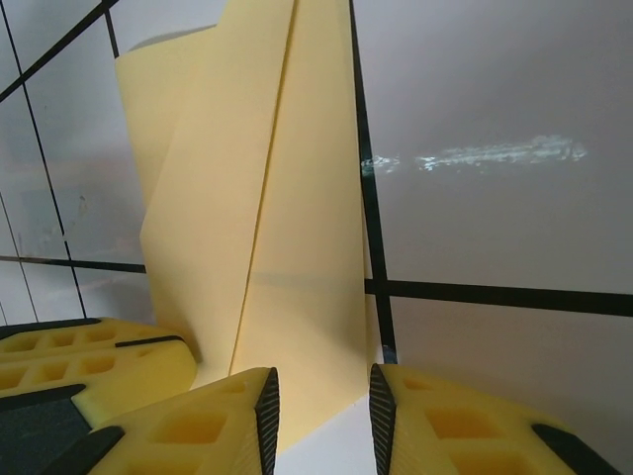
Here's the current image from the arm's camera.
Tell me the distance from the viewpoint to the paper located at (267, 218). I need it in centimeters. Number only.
11.3

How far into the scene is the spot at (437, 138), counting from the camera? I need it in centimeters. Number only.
7.8

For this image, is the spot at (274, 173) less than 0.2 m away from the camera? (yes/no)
yes

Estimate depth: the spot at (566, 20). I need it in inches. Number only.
2.4

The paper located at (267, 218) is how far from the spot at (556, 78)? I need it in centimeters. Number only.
7.6

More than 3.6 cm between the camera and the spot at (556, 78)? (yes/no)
yes

